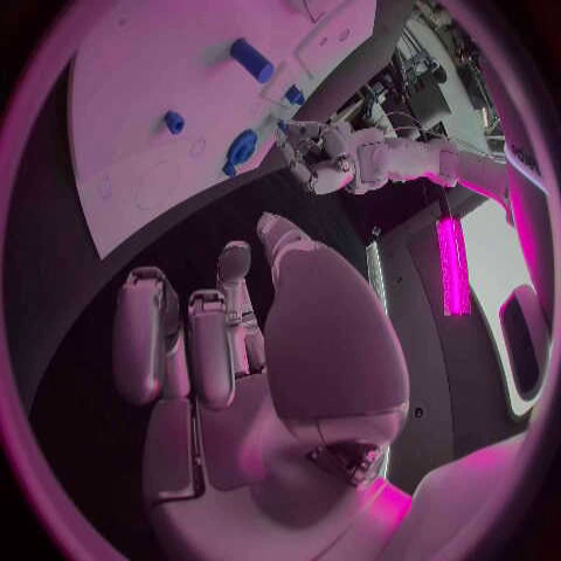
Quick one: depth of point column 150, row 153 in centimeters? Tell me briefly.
Around 10 cm.
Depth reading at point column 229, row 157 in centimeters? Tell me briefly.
About 23 cm from the camera.
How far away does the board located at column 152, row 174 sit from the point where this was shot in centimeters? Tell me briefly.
Around 12 cm.
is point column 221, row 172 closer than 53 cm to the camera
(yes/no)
Yes.
